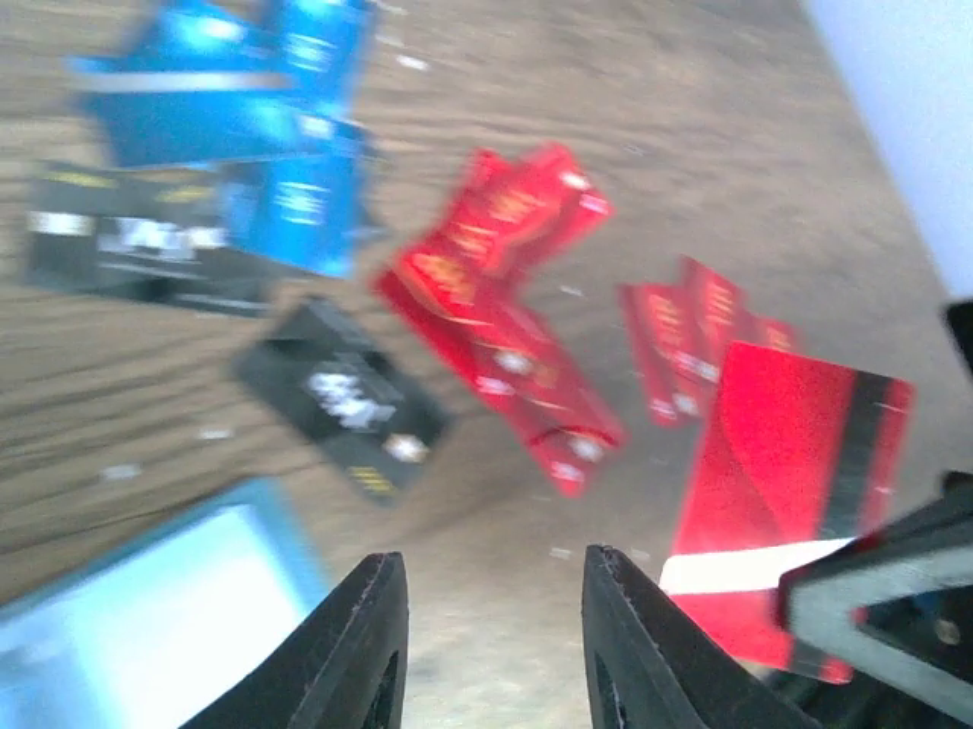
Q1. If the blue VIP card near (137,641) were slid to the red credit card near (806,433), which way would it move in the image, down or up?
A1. Up

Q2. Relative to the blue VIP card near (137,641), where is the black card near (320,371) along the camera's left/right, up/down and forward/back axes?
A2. Right by 0.044 metres, then up by 0.088 metres, then forward by 0.056 metres

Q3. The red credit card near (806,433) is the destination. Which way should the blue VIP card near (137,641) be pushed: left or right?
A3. Right

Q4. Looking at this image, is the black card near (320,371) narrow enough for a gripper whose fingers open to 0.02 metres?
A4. No

